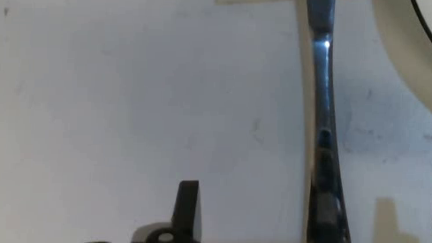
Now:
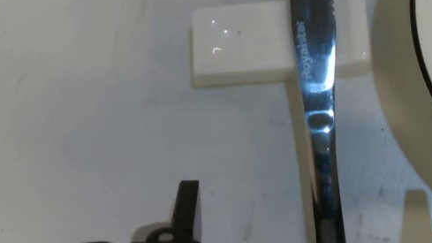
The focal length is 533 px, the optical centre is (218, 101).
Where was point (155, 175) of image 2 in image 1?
[180, 74]
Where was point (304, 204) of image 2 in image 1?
[303, 101]
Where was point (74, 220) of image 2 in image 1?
[112, 108]
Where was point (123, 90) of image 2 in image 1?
[156, 3]
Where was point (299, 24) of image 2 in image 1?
out of view
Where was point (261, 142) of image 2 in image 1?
[271, 50]
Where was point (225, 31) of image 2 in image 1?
out of view
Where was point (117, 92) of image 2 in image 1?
[151, 4]
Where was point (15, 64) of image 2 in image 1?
out of view
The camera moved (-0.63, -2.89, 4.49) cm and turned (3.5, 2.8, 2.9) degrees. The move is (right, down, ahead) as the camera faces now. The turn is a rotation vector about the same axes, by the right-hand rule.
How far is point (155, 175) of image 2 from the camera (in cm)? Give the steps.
Match in image 1: (180, 74)
Lens distortion: small
Without the rotation = (180, 74) rotated by (-3.5, -2.8, -2.9) degrees = (153, 109)
Disparity in y = 109 - 175 = -66 px
Pixels from centre = 109 - 101 = 8 px
Depth = (focal length × move down - pixels from centre × move ahead) / disparity = (533 × (-2.89) - 8 × 4.49) / (-66) = (-1540.37 - 35.92) / (-66) = -1576.29 / (-66) = 23.9 cm
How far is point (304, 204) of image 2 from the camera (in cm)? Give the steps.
Match in image 1: (303, 101)
Lens distortion: small
Without the rotation = (303, 101) rotated by (-3.5, -2.8, -2.9) degrees = (277, 130)
Disparity in y = 130 - 204 = -74 px
Pixels from centre = 130 - 101 = 29 px
Depth = (focal length × move down - pixels from centre × move ahead) / disparity = (533 × (-2.89) - 29 × 4.49) / (-74) = (-1540.37 - 130.21) / (-74) = -1670.58 / (-74) = 22.6 cm
